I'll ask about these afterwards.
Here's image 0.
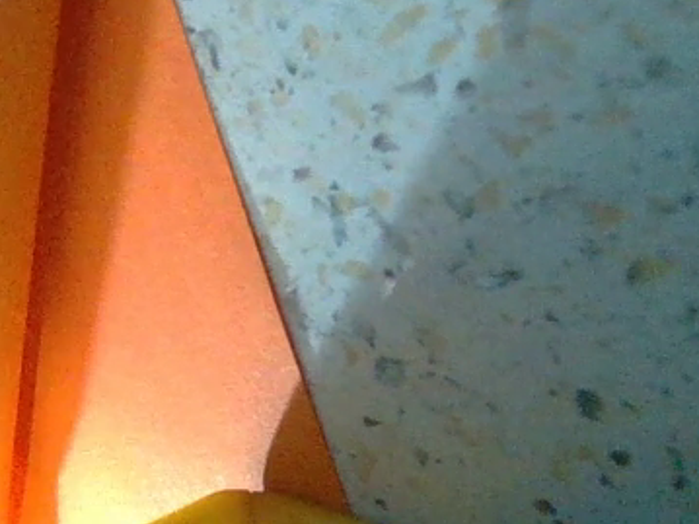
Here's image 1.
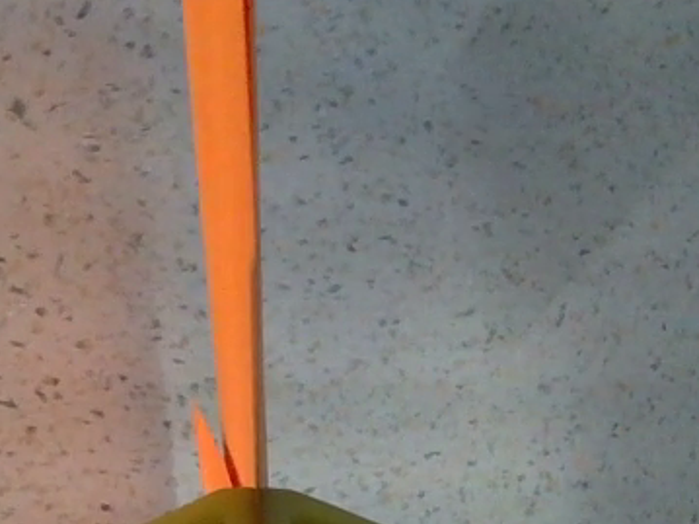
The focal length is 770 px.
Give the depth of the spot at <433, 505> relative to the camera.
I'd say 25.1 cm.
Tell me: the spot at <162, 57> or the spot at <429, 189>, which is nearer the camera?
The spot at <162, 57>.
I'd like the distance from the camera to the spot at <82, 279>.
The depth is 17.8 cm.
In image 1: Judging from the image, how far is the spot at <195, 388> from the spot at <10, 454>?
It's about 4.9 cm.
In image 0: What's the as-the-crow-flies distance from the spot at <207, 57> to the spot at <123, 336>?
Looks like 3.8 cm.
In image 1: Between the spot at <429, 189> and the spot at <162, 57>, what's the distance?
About 9.3 cm, straight-line.
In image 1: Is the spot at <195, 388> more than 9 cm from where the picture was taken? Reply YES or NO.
YES
